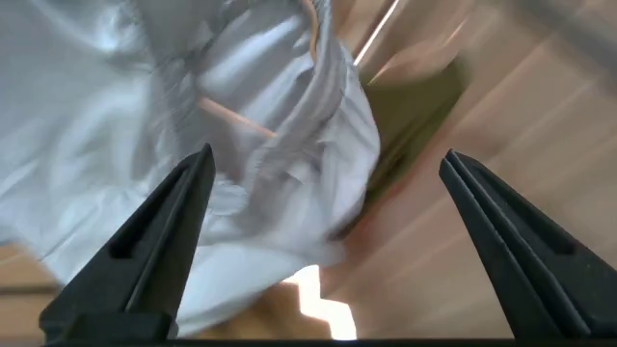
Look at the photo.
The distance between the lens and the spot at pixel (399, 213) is 0.827 meters.
